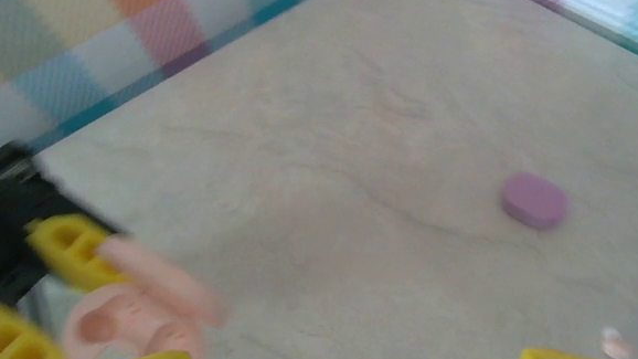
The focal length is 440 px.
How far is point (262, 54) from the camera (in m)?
0.631
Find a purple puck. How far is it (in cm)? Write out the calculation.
Location: (534, 199)
Edge pixels: (503, 186), (566, 217)
Apparent size = √((566 - 503)² + (217 - 186)²) = 70 px
Actual size ≈ 6.1 cm
Distance from the camera = focal length × actual size / apparent size = 440 × 6.1 / 70 = 38.3 cm
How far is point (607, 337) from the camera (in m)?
0.347
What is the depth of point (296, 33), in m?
0.643
